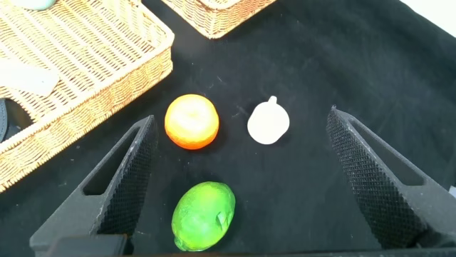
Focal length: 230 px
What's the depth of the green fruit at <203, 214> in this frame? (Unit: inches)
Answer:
9.4
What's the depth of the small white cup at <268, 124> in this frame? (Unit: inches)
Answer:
12.9
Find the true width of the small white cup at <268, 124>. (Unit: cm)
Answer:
6.2
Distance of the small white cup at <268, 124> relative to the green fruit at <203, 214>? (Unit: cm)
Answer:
15.5
